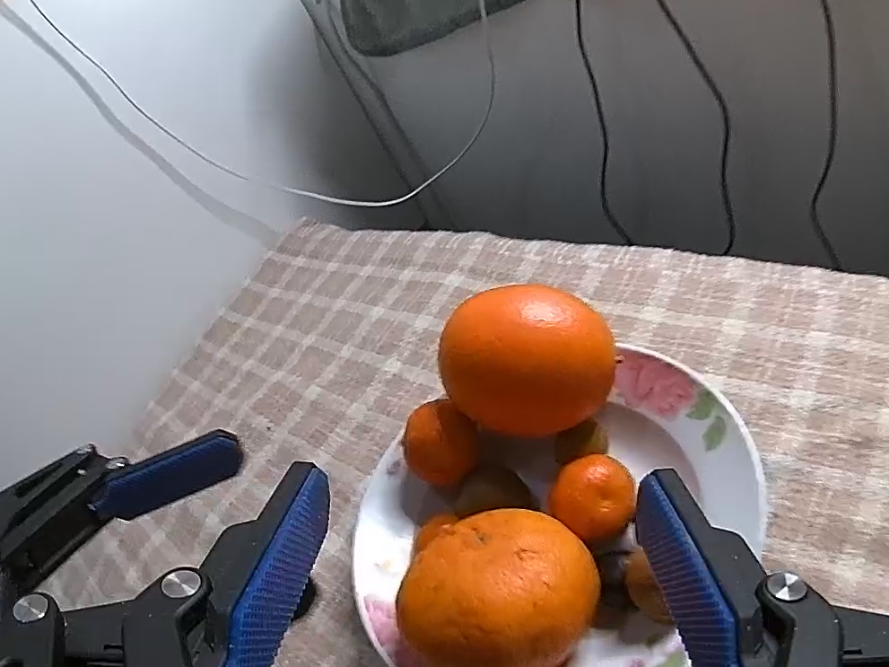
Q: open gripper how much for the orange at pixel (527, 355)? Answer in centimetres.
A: 7.2
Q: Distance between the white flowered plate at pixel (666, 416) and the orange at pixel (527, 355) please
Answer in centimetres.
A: 7.4
